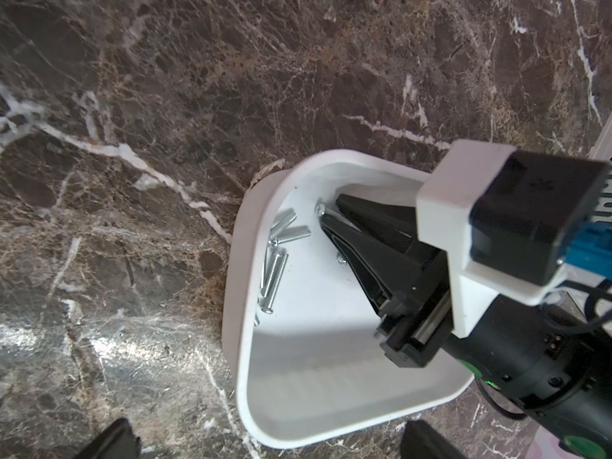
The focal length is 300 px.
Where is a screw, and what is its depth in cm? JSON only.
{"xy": [280, 258], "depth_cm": 21.8}
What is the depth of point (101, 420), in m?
0.19
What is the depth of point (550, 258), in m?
0.09
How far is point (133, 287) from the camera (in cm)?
18.0
